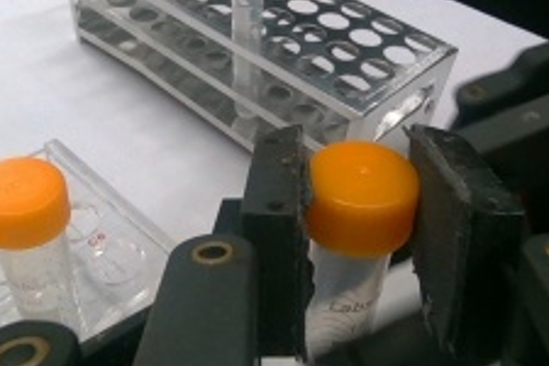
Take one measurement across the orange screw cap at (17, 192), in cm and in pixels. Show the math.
True size ≈ 2.2 cm
Endpoints: (11, 158), (28, 247)
Size in the image = √((28 - 11)² + (247 - 158)²) = 91 px
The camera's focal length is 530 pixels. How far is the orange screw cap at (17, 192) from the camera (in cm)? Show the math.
Depth = focal length × true size / size in the image = 530 × 2.2 / 91 = 12.8 cm
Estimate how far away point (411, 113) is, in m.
0.300
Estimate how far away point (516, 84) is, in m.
0.142
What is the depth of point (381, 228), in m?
0.094
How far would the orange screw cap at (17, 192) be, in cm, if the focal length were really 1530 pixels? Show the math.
Depth = focal length × true size / size in the image = 1530 × 2.2 / 91 = 37.0 cm
